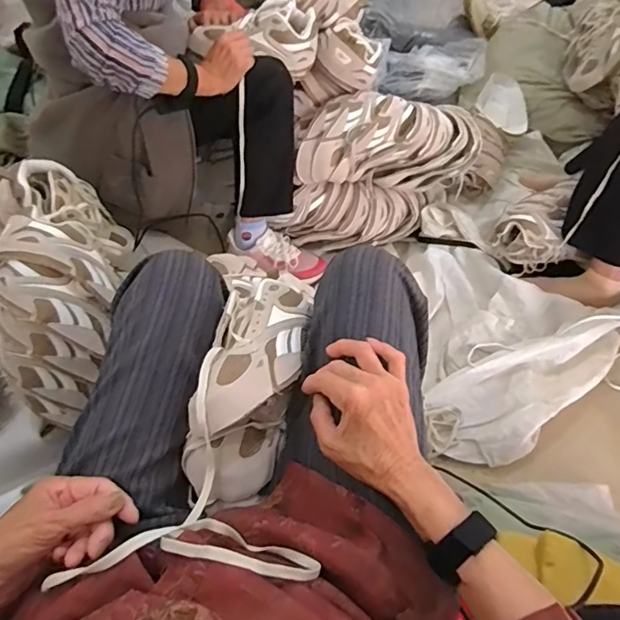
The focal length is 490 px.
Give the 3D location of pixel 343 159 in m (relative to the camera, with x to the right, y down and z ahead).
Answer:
(0.067, -0.303, 0.990)

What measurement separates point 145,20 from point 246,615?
874 mm

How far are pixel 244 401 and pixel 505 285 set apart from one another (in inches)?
30.39

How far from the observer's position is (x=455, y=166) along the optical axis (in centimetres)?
106.7

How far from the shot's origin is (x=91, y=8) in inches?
25.80

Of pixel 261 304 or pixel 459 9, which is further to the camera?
pixel 459 9

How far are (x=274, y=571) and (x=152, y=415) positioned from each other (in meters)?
0.202

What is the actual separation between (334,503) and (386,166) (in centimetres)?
77.4

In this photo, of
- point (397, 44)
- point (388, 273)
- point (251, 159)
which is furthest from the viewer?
point (397, 44)

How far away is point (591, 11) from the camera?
1.282 m

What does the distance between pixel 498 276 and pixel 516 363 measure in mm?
238

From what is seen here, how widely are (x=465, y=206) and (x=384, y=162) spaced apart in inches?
13.35

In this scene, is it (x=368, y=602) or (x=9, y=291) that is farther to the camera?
(x=9, y=291)

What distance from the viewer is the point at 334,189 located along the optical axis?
3.460 feet

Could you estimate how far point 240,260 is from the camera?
823 millimetres

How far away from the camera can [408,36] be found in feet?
4.995

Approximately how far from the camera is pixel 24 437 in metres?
0.706

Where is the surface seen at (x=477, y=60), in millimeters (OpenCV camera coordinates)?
(499, -744, 1466)

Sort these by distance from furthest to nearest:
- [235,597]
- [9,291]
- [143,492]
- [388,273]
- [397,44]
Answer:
[397,44]
[9,291]
[388,273]
[143,492]
[235,597]

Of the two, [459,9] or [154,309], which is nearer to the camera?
[154,309]

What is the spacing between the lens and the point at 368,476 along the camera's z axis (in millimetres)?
414

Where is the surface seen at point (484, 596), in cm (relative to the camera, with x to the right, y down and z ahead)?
(12.7, 20.8, 35.7)

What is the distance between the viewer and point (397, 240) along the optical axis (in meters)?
1.120
